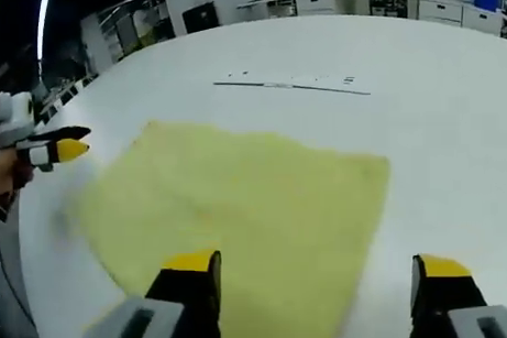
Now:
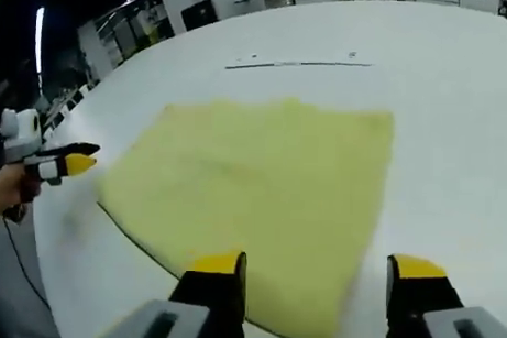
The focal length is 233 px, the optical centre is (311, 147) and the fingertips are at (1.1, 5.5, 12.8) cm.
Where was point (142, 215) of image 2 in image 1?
[116, 244]
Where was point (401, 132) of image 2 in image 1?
[397, 172]
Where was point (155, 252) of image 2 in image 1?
[127, 287]
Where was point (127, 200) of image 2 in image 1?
[103, 223]
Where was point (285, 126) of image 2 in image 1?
[268, 164]
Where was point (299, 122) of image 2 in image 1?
[283, 162]
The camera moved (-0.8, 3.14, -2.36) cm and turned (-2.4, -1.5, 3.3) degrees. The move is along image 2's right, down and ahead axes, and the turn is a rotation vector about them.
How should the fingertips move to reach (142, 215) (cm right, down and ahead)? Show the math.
Same point in image 1: (116, 244)
Lens distortion: too large to triangulate
Estimated depth ≈ 19.4 cm
Right of the camera ≈ -18.1 cm
Down from the camera ≈ 7.2 cm
Offset = (right, down, depth) − fingertips = (-18.1, 7.2, 19.4) − (1.1, 5.5, 12.8) = (-19.2, 1.7, 6.6) cm
Between the fingers? no
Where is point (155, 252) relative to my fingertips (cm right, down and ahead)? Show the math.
Same point in image 1: (127, 287)
Lens distortion: too large to triangulate
Estimated depth ≈ 16.0 cm
Right of the camera ≈ -14.1 cm
Down from the camera ≈ 9.5 cm
Offset = (right, down, depth) − fingertips = (-14.1, 9.5, 16.0) − (1.1, 5.5, 12.8) = (-15.2, 4.0, 3.2) cm
Between the fingers? no
